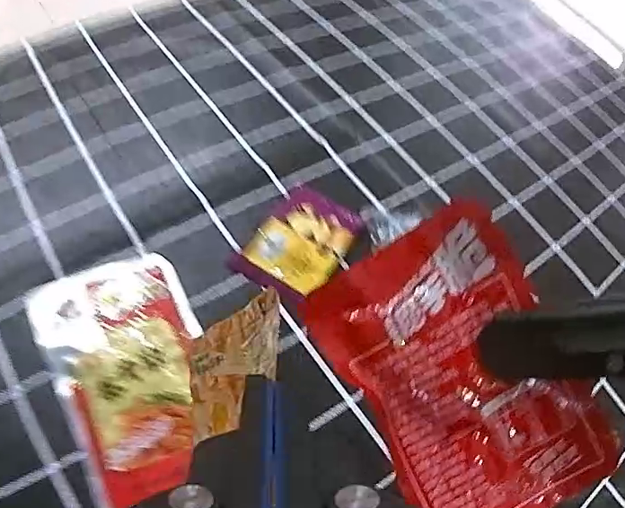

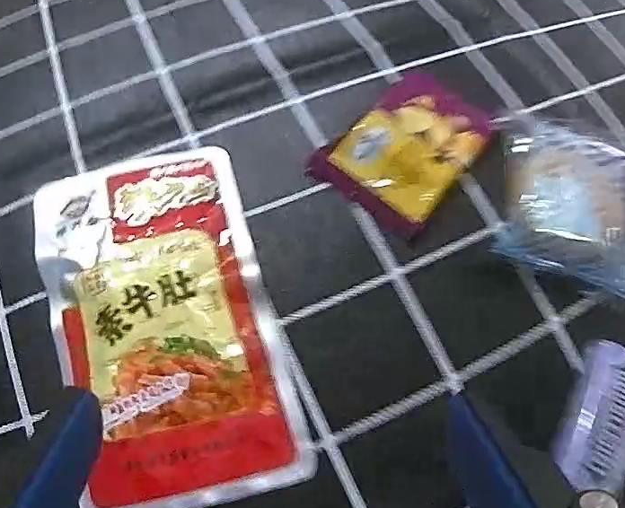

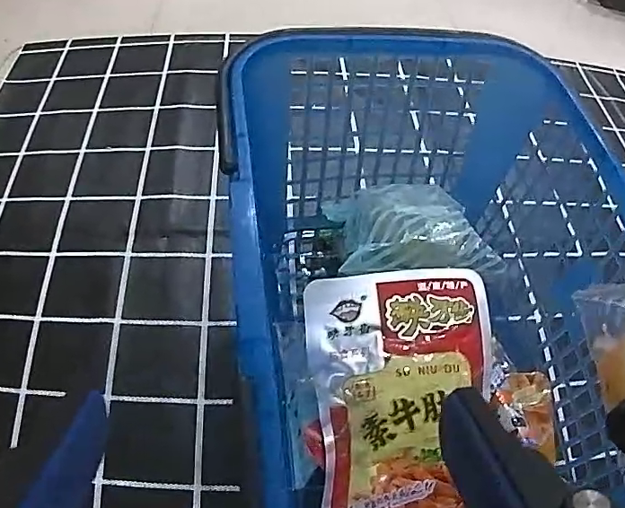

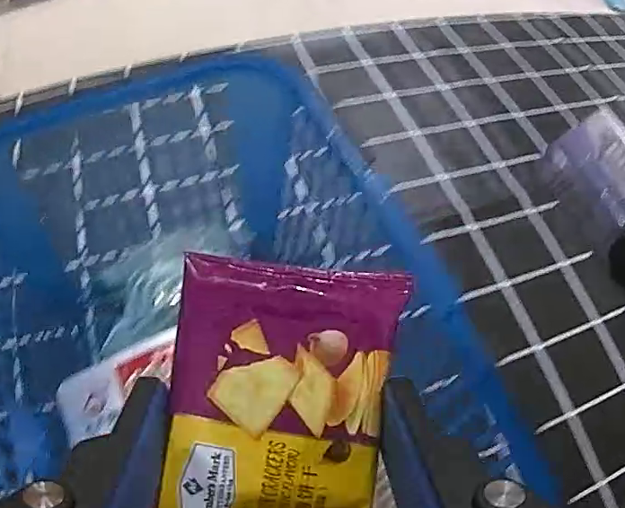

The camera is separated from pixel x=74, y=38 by 1203 millimeters.
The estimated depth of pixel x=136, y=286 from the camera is 256 millimeters.
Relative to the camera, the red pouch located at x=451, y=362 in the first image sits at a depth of 144 millimeters.
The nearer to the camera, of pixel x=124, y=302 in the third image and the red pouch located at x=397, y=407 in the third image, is the red pouch located at x=397, y=407 in the third image.
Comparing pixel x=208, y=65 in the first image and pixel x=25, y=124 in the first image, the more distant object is pixel x=208, y=65 in the first image.
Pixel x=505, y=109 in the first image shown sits 468 millimeters from the camera.
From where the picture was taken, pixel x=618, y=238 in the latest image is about 117 millimeters away.
